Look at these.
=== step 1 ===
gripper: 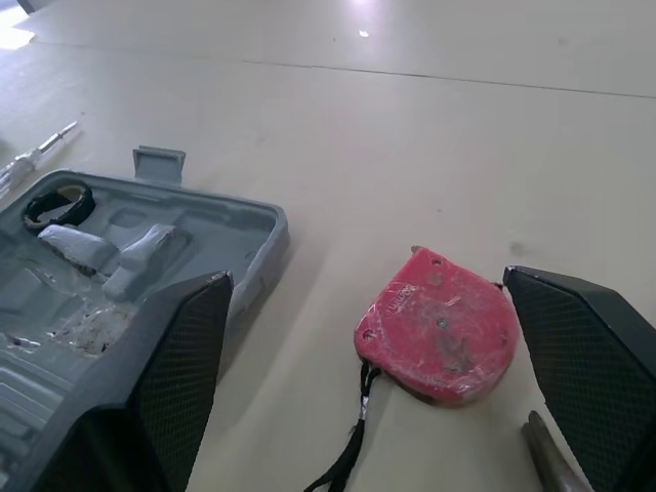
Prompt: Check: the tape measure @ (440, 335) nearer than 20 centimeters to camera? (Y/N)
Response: Y

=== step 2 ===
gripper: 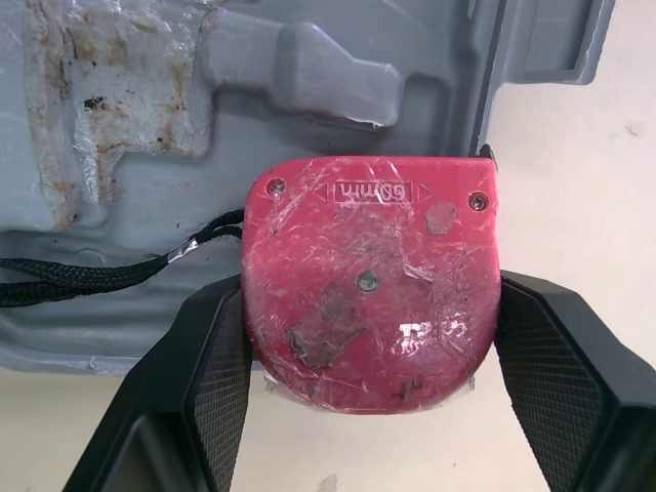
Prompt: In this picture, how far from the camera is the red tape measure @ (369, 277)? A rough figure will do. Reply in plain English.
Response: 9 centimeters or so.

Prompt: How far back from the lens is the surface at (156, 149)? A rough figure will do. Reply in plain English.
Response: 9 centimeters from the camera.

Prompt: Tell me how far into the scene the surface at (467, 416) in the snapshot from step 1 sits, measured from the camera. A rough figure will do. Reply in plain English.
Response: It's roughly 14 centimeters from the lens.

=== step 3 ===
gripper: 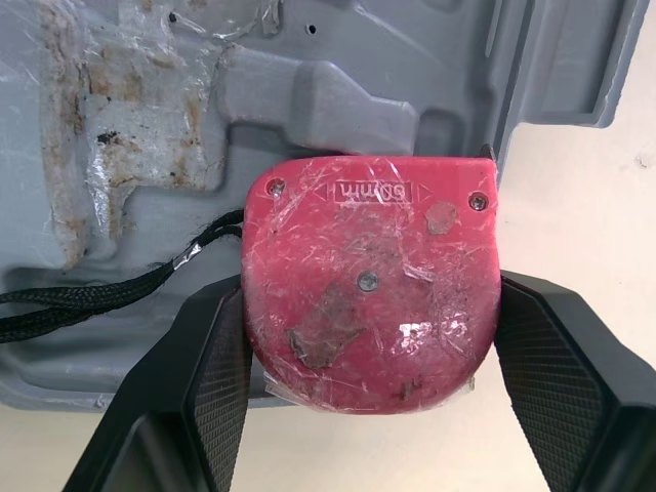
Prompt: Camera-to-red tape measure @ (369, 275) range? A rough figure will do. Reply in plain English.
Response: Its depth is about 9 centimeters.

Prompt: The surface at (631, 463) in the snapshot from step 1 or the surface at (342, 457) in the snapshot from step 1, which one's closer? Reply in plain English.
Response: Looks like the surface at (631, 463) in the snapshot from step 1.

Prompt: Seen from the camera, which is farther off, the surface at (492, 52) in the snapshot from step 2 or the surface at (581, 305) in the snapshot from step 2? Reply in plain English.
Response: The surface at (492, 52) in the snapshot from step 2 lies farther out.

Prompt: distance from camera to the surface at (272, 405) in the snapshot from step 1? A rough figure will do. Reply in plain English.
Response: 16 centimeters.

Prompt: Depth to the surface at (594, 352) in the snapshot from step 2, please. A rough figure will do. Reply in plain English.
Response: Its depth is about 6 centimeters.

